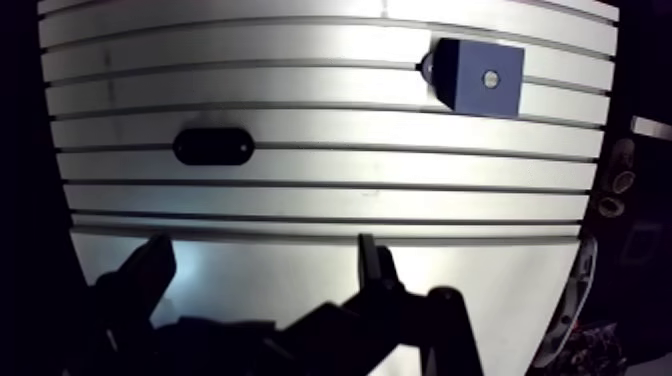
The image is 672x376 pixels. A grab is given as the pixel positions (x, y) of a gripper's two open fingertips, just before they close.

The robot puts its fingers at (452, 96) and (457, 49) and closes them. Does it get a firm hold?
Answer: No

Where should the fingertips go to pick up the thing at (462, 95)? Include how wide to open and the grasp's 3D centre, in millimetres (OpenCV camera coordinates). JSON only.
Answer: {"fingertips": [[454, 32], [457, 113]], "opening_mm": 89, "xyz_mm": [133, -133, 378]}

